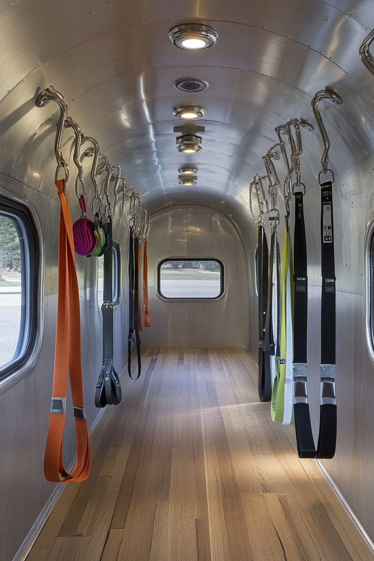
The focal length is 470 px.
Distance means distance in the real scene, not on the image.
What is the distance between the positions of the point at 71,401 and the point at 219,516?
4.33 feet

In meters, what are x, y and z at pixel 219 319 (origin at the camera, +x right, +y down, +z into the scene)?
(0.57, 0.69, 8.30)

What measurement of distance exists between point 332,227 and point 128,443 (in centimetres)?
264

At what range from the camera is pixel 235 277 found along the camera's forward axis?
8.30 metres

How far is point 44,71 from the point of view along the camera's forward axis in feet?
6.78

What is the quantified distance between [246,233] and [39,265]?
5.08 metres

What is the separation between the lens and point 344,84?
218cm

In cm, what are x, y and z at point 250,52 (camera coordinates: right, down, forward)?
(30, -108, 225)

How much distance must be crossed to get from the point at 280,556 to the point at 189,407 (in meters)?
2.64

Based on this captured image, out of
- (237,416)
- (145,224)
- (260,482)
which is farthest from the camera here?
(145,224)

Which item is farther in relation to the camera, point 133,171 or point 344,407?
point 133,171

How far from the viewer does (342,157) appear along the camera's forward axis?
9.34ft

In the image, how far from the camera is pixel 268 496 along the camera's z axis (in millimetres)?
3068

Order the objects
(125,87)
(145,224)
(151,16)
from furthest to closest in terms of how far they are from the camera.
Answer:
(145,224) > (125,87) > (151,16)

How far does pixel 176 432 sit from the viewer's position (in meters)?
4.27

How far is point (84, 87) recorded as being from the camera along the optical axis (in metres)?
2.48

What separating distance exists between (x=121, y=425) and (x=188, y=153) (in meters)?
2.69

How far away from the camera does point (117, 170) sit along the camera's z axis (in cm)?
440

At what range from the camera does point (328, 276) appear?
7.75 feet

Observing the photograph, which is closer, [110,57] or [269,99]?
[110,57]

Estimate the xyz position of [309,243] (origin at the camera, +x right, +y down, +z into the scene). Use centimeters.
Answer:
(97, -29, 375)

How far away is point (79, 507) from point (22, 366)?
3.45 ft

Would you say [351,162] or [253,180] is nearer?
[351,162]
